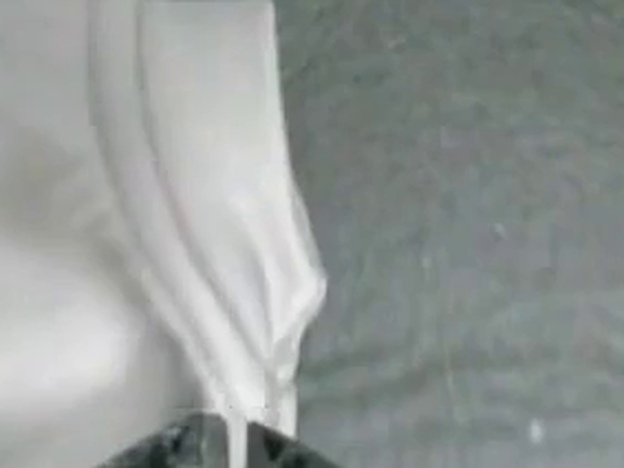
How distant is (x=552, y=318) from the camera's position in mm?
189

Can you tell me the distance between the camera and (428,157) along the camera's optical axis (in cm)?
18.0

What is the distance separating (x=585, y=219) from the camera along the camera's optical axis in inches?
7.29

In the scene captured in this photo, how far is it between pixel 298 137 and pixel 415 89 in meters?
0.02

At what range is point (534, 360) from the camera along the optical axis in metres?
0.19

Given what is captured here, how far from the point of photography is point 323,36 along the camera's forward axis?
0.571 ft

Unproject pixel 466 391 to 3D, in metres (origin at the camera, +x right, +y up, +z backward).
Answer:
(0.029, -0.030, -0.192)

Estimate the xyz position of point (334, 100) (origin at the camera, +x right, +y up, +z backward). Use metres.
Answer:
(0.004, 0.023, -0.177)

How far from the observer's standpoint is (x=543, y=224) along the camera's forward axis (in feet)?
0.61

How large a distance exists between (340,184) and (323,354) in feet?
0.11

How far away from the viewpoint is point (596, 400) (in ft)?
0.64

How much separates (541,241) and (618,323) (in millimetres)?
22

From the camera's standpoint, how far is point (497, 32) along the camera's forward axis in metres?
0.18

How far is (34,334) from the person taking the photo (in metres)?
0.16

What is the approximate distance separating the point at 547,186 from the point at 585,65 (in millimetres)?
22

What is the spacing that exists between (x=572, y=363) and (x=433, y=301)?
1.17 inches

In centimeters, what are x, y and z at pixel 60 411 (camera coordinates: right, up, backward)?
(-4.2, -3.0, -16.4)
